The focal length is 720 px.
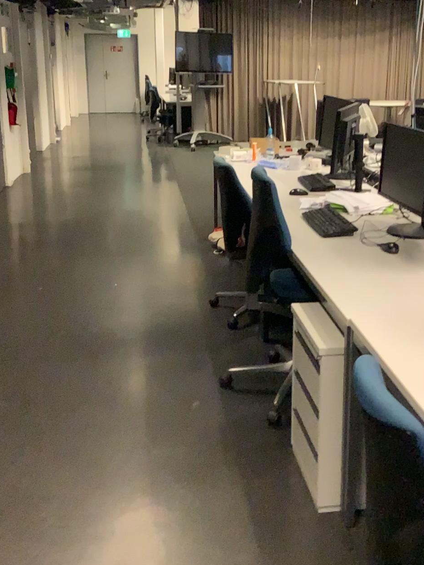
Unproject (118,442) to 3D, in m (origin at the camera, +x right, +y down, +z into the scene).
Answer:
(-0.38, 0.64, 2.99)

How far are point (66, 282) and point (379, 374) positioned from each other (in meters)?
3.58

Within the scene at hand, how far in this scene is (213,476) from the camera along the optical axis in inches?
109

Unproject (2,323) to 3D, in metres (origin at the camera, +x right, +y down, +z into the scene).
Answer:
(-1.22, 0.23, 4.27)

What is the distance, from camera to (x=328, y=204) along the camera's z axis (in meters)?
3.88

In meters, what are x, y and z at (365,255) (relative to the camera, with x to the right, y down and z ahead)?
(0.63, -0.11, 2.93)

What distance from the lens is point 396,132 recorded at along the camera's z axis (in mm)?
3197

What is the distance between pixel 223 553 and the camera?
2.35 m

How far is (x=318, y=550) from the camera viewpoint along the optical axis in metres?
2.36

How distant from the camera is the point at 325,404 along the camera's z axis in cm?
246

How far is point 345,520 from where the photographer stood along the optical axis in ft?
8.23

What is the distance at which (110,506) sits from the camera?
259cm

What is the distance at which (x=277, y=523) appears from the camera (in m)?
2.50
